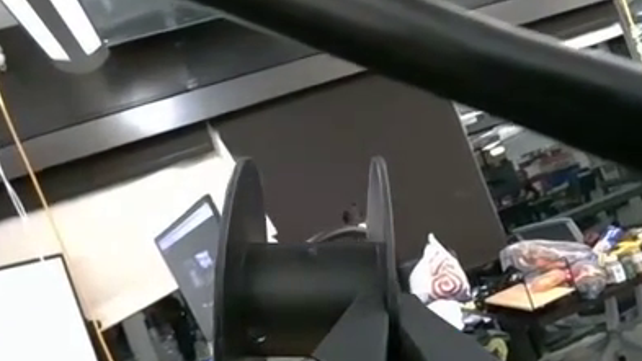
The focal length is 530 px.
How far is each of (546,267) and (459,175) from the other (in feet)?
4.357

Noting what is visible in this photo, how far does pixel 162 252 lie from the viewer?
1.372 m

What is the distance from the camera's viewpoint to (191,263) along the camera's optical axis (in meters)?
1.186

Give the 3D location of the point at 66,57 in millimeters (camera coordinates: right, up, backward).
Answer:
(-996, 475, -2135)

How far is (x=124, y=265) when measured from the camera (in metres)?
3.223

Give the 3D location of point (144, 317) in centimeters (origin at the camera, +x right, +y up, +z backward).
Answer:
(-110.5, -86.5, -328.4)

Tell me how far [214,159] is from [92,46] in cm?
133.6

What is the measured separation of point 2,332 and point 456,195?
2.711m

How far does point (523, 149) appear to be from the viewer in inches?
145.10

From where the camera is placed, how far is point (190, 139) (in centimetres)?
337.1

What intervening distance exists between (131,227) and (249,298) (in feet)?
11.006

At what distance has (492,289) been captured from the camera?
2.442m

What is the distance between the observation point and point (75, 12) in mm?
1884

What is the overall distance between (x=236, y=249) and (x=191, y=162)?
3346mm

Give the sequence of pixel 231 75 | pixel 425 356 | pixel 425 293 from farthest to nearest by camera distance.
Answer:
pixel 231 75 > pixel 425 293 > pixel 425 356

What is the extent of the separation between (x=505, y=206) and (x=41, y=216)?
2.970 metres

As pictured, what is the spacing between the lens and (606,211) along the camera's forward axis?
3.596 metres

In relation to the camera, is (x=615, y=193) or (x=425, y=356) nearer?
(x=425, y=356)

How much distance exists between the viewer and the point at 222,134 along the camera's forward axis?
131.63 inches

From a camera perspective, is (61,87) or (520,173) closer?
(61,87)

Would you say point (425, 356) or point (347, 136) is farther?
point (347, 136)

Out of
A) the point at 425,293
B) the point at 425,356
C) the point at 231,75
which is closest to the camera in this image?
the point at 425,356

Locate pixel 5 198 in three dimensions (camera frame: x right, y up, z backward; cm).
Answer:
(-186.7, -11.2, -317.3)
